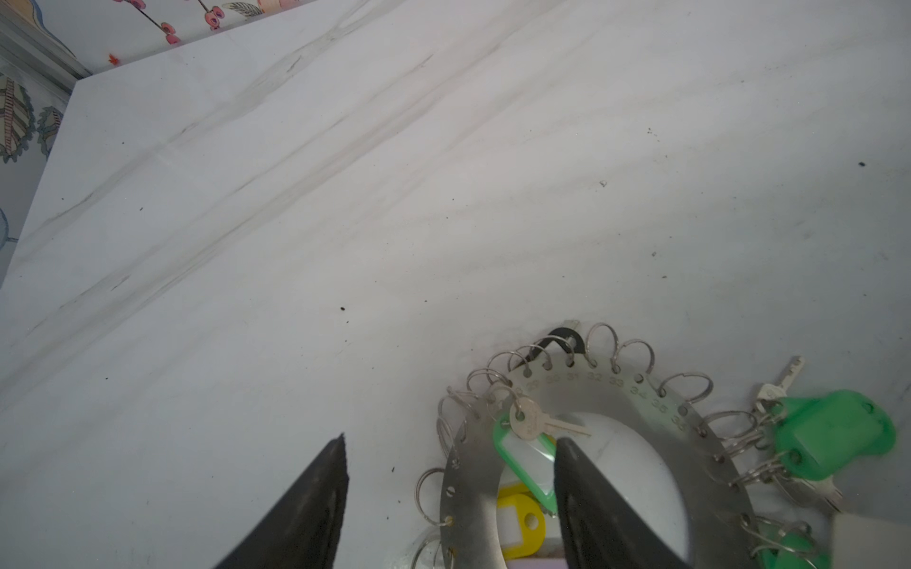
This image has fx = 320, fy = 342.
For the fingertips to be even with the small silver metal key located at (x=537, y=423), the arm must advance 5.6 centimeters.
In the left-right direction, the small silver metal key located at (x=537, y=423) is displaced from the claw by 4.7 centimeters right.
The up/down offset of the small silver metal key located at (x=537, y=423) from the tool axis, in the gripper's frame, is 5.2 centimeters down.
